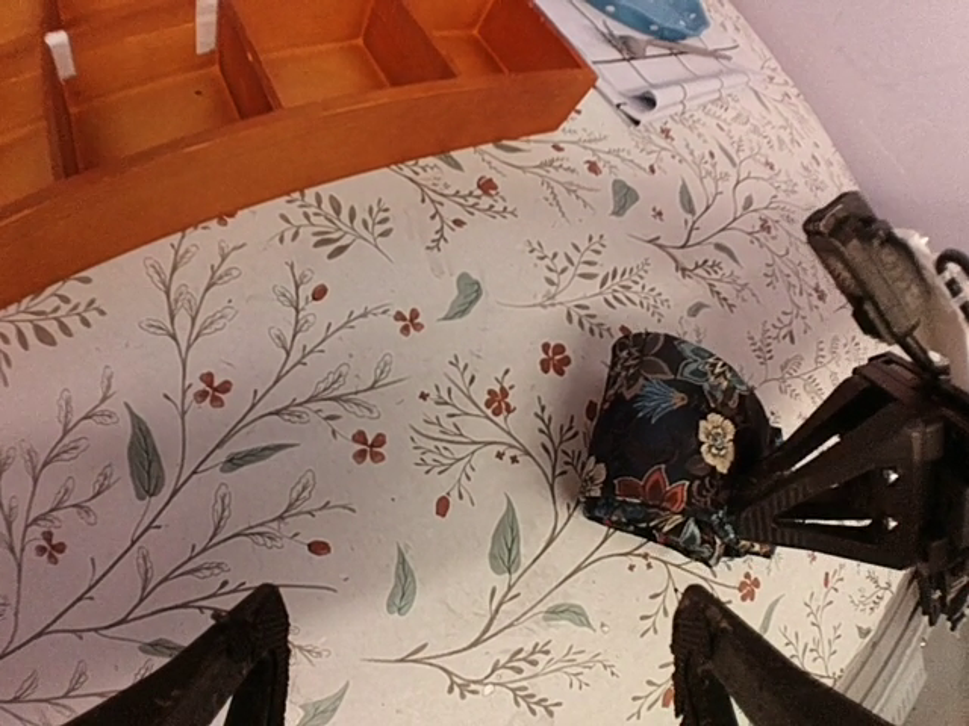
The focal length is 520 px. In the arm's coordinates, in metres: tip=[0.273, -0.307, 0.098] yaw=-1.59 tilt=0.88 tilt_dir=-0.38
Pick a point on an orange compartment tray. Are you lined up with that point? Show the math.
Orange compartment tray: pixel (118, 165)
Going straight down, the gripper lands at: (381, 582)
Offset right in the picture ≈ -0.110 m
Offset up in the picture ≈ 0.121 m
Picture right, in the arm's axes = (cos(yaw), sin(yaw)) = (cos(-1.59), sin(-1.59)) = (-0.019, -1.000)
Picture up, in the arm's axes = (-sin(yaw), cos(yaw)) = (1.000, -0.019)
Move = offset right × picture right + offset up × picture up = -0.110 × (-0.019, -1.000) + 0.121 × (1.000, -0.019) = (0.123, 0.108) m
Goal = tip + move = (0.273, -0.307) + (0.123, 0.108) = (0.396, -0.199) m
Length of the move = √(0.123² + 0.108²) = 0.164 m
Lined up (within 0.02 m)? 0.164 ≥ 0.02, so no
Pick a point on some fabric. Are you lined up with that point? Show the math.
Fabric: pixel (682, 430)
Going straight down, the gripper lands at: (381, 582)
Offset right in the picture ≈ 0.096 m
Offset up in the picture ≈ 0.052 m
Picture right, in the arm's axes = (cos(yaw), sin(yaw)) = (cos(-1.59), sin(-1.59)) = (-0.019, -1.000)
Picture up, in the arm's axes = (-sin(yaw), cos(yaw)) = (1.000, -0.019)
Move = offset right × picture right + offset up × picture up = 0.096 × (-0.019, -1.000) + 0.052 × (1.000, -0.019) = (0.050, -0.097) m
Goal = tip + move = (0.273, -0.307) + (0.050, -0.097) = (0.323, -0.404) m
Length of the move = √(0.050² + (-0.097)²) = 0.109 m
Lined up (within 0.02 m)? 0.109 ≥ 0.02, so no
